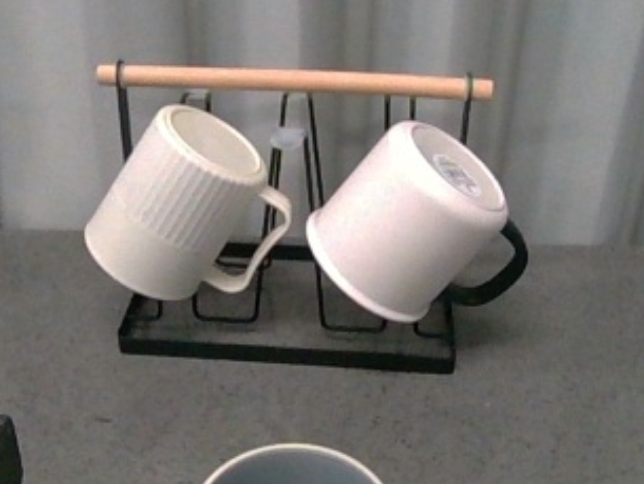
Along the viewing direction, how far away is the spot at pixel (499, 102)?

In this image, the depth of the spot at pixel (499, 102) is roughly 684 mm.

Depth of the spot at pixel (596, 406) from the viewer?

Measured from the camera, the spot at pixel (596, 406) is 534 mm away.

Is it the spot at pixel (385, 110) or the spot at pixel (391, 472) that's closer to the camera?

When the spot at pixel (385, 110) and the spot at pixel (391, 472) are compared by distance to the camera, the closer is the spot at pixel (391, 472).

What's the distance to the spot at pixel (410, 89) from the camera position?

The image puts the spot at pixel (410, 89) at a depth of 530 mm.

